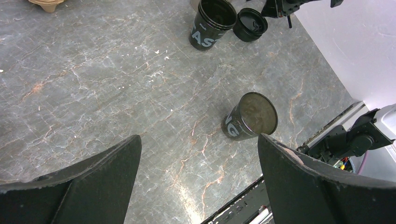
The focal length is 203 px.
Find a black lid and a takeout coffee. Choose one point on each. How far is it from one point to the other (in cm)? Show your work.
Black lid: pixel (251, 24), depth ≈ 56.6 cm
Takeout coffee: pixel (250, 116), depth ≈ 36.5 cm
Gap in the image plane ≈ 26.0 cm
Depth gap = 56.6 - 36.5 = 20.1 cm
Straight-line distance = sqrt(gap in the image plane^2 + depth gap^2) = sqrt(26.0^2 + 20.1^2) = 32.9 cm
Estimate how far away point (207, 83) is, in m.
0.475
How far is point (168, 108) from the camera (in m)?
0.413
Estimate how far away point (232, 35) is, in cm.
57.4
